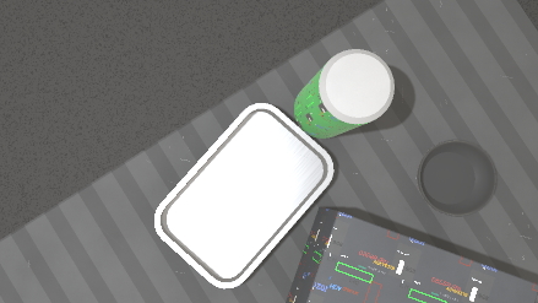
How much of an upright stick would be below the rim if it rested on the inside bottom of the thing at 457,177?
1.8 centimeters

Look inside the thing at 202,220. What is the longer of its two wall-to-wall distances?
14.3 centimeters

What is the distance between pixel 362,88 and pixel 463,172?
19.1 centimeters

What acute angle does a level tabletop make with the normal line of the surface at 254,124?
90°

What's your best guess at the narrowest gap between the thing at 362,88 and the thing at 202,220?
0.4 centimeters

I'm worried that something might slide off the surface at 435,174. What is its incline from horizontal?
0°

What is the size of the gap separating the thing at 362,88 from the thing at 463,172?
7.1 centimeters

